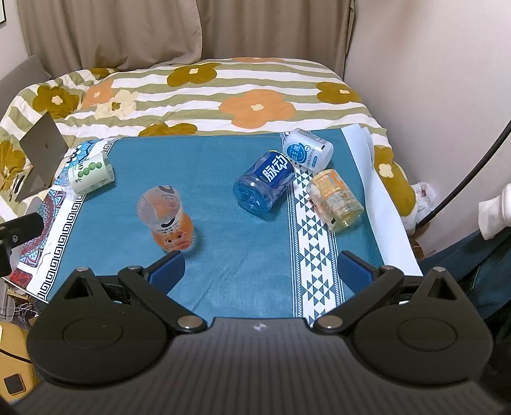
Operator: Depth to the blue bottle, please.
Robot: ~32.9 centimetres
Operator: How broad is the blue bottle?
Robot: ~6.0 centimetres
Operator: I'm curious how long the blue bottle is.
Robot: ~10.3 centimetres
